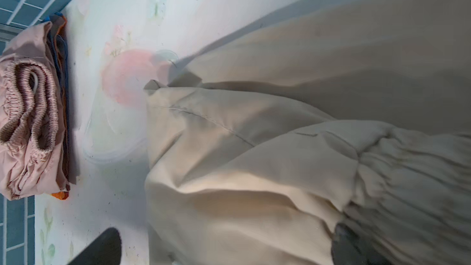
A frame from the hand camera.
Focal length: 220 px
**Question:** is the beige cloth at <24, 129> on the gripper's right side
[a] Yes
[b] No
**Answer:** [b] No

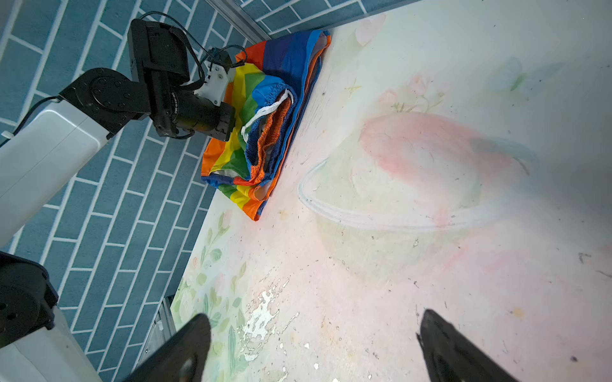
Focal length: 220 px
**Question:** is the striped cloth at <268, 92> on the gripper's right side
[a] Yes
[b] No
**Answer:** [b] No

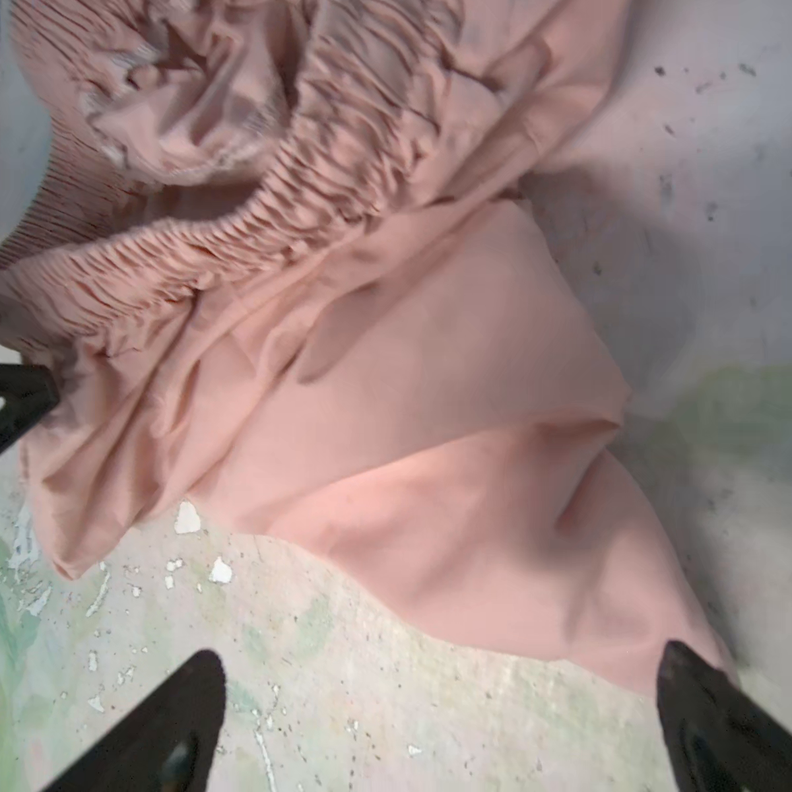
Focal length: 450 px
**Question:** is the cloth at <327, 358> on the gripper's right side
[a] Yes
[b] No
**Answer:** [b] No

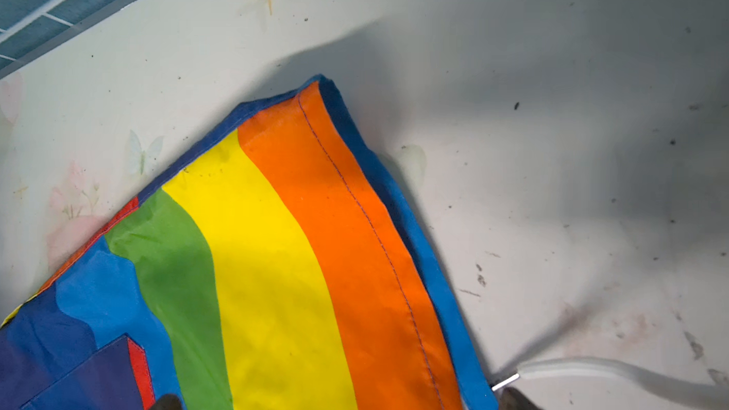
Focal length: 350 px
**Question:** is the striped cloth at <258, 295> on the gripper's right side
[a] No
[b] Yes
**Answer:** [a] No

